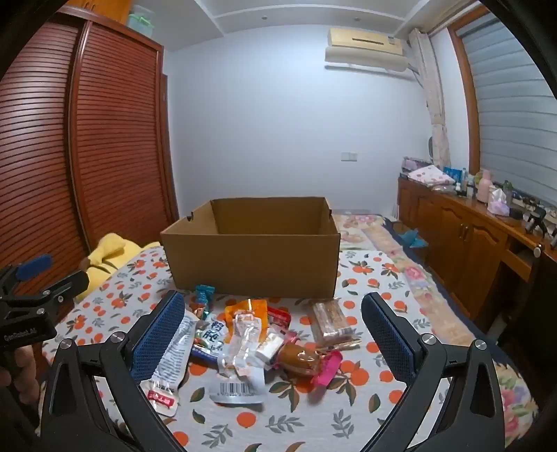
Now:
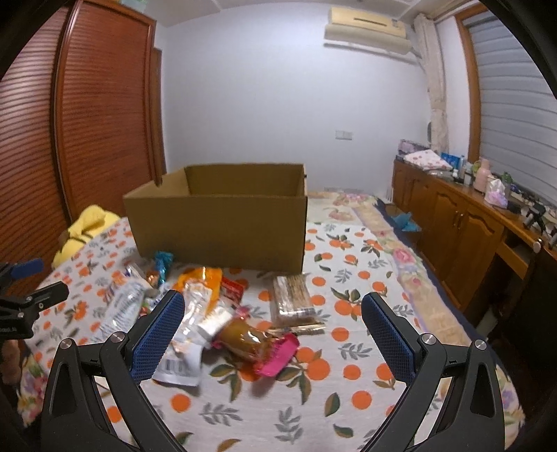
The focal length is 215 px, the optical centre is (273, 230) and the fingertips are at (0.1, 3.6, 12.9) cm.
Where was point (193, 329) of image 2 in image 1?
[251, 354]
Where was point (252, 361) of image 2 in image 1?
[309, 375]
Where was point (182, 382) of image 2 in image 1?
[246, 402]
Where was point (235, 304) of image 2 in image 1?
[283, 329]
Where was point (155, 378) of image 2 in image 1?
[219, 401]
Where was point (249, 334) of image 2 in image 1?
[304, 354]
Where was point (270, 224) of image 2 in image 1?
[308, 258]
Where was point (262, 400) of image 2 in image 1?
[318, 407]
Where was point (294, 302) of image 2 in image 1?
[334, 324]
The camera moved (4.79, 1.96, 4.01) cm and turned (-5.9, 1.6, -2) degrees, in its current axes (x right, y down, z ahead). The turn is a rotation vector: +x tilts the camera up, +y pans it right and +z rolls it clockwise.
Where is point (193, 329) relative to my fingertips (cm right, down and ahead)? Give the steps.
Match in image 1: (251, 354)
Lens distortion: too large to triangulate
Estimated depth ≈ 20.1 cm
Right of the camera ≈ -8.5 cm
Down from the camera ≈ 10.6 cm
Offset = (right, down, depth) − fingertips = (-8.5, 10.6, 20.1) − (0.1, 3.6, 12.9) = (-8.6, 7.0, 7.2) cm
Between the fingers? no
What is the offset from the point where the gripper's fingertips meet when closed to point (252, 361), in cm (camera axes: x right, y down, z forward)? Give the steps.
Match in image 1: (309, 375)
Lens distortion: too large to triangulate
Estimated depth ≈ 17.4 cm
Right of the camera ≈ -1.9 cm
Down from the camera ≈ 12.3 cm
Offset = (right, down, depth) − fingertips = (-1.9, 12.3, 17.4) − (0.1, 3.6, 12.9) = (-2.0, 8.7, 4.5) cm
Between the fingers? no
